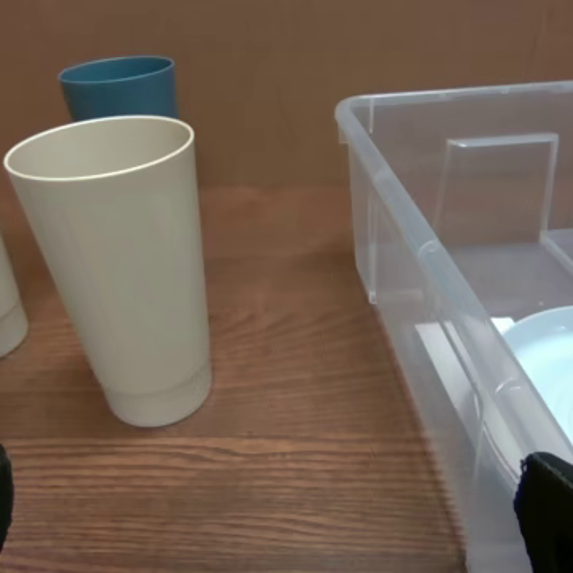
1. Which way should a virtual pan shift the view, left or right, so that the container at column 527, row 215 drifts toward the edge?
left
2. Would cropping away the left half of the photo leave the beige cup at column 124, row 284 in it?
no
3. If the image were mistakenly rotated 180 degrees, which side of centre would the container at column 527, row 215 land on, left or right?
left
